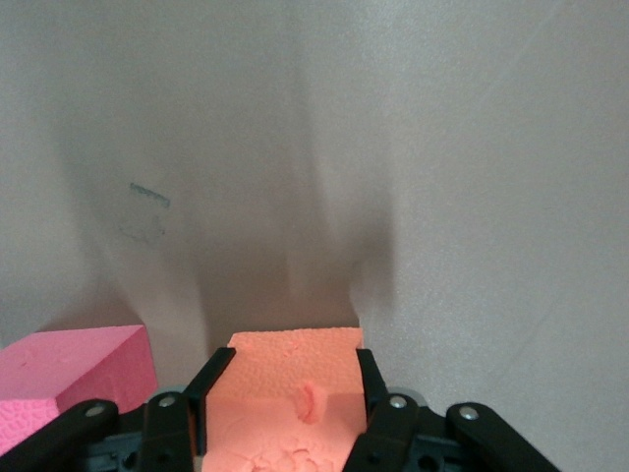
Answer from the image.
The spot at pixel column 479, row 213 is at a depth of 16.6 centimetres.
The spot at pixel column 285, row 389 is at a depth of 13.1 centimetres.
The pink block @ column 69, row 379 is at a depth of 13.7 centimetres.
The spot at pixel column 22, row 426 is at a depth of 12.6 centimetres.
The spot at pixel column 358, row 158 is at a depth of 16.5 centimetres.
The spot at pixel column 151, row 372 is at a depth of 18.6 centimetres.
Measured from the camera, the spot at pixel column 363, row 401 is 12.8 centimetres away.
